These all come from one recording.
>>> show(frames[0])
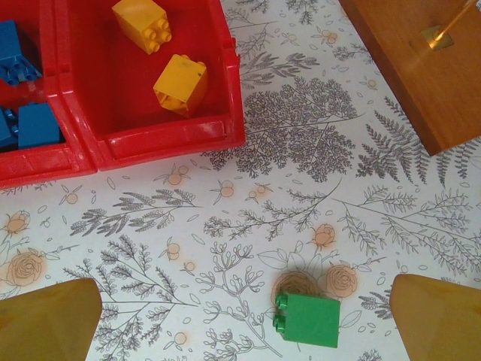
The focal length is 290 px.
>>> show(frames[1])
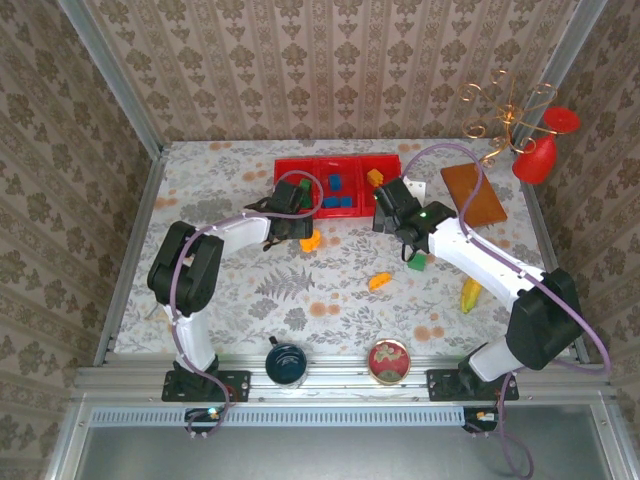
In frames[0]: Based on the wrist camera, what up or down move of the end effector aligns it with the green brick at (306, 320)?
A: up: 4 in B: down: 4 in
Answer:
B: down: 4 in
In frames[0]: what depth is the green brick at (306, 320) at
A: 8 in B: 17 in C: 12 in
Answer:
A: 8 in
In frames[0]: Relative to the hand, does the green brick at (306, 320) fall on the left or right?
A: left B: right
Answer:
B: right
